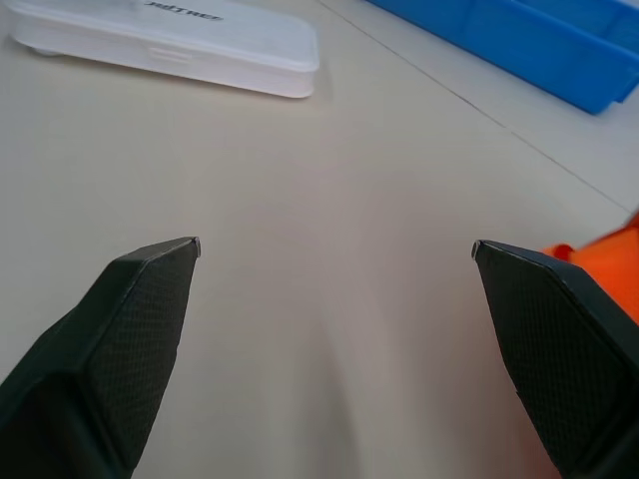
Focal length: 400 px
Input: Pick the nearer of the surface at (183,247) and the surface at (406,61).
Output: The surface at (183,247)
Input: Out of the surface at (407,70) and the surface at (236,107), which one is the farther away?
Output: The surface at (407,70)
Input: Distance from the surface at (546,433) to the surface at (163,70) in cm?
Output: 24.9 cm
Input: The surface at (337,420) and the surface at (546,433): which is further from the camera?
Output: The surface at (337,420)
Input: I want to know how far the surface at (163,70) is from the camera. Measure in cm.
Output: 23.2 cm
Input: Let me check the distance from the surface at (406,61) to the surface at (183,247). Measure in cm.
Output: 35.4 cm
